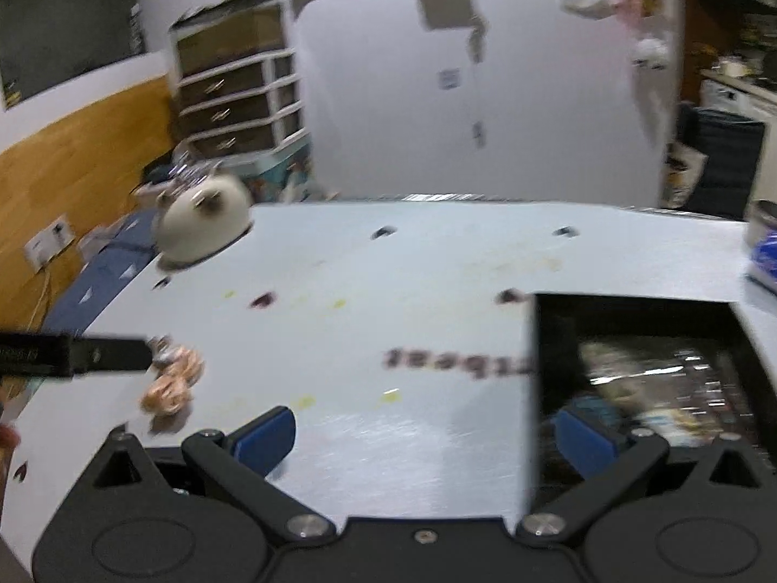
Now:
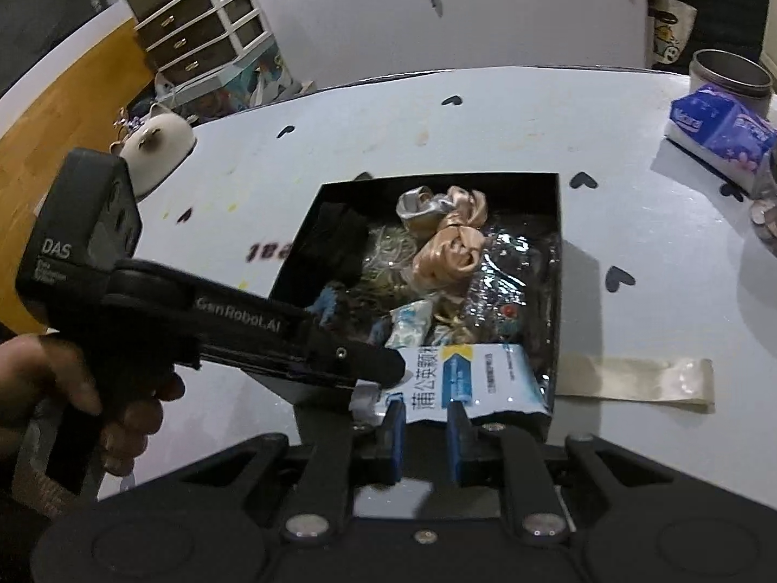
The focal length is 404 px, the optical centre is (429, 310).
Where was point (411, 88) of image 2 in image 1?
[516, 214]
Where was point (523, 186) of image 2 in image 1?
[704, 312]
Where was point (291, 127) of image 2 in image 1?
[388, 231]
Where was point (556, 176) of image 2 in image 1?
[731, 305]
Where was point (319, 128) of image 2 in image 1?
[424, 237]
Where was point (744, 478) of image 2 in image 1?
out of view
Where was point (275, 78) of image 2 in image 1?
[302, 181]
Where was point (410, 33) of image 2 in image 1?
[447, 160]
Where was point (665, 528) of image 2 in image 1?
on the gripper
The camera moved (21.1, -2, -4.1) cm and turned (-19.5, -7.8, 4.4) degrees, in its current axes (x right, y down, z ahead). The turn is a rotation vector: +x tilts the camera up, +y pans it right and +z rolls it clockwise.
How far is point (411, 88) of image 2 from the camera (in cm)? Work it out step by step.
Same point in image 1: (516, 214)
Lens distortion: too large to triangulate
Estimated depth ~ 52.4 cm
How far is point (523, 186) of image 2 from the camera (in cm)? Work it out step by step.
Same point in image 1: (704, 312)
Lens distortion: too large to triangulate
Estimated depth ~ 28.8 cm
